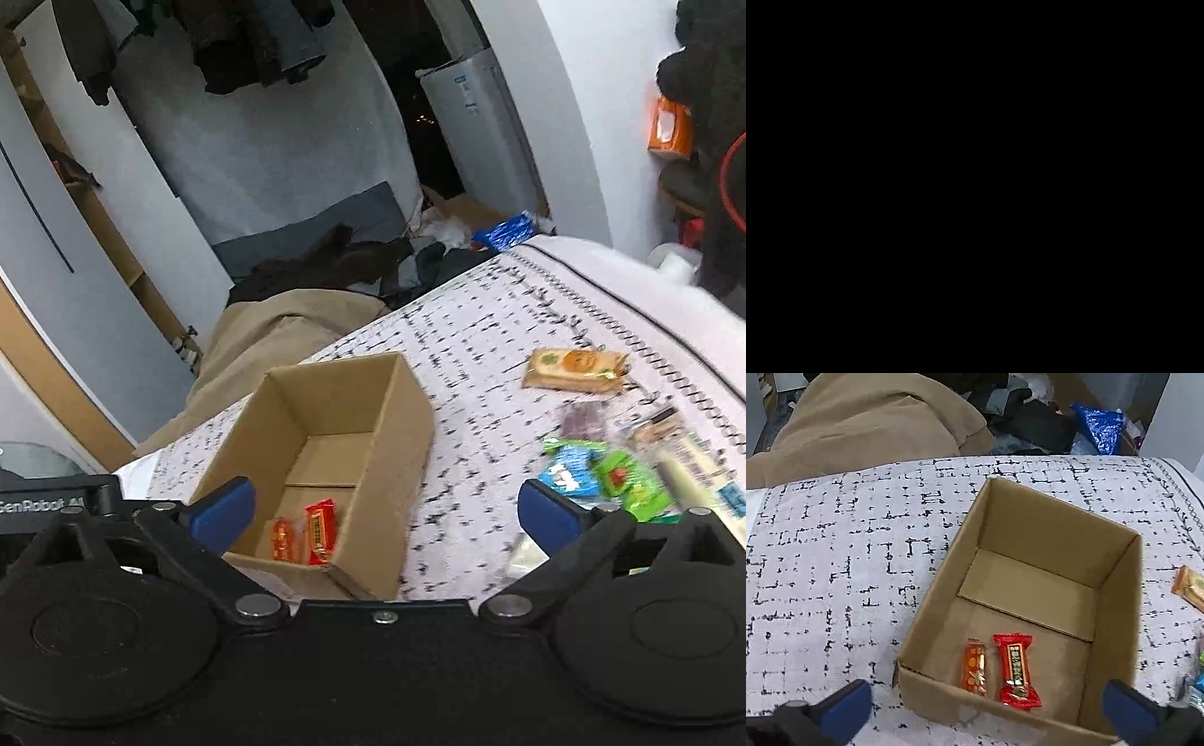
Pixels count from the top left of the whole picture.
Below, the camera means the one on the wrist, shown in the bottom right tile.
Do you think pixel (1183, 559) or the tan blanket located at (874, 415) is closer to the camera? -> Pixel (1183, 559)
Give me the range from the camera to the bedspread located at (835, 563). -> Roughly 37.8 centimetres
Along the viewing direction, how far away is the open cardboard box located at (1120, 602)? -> Roughly 31.0 centimetres
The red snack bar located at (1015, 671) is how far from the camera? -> Roughly 29.9 centimetres
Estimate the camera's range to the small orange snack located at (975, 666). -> Roughly 29.2 centimetres
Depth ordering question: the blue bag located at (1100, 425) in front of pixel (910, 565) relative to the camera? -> No
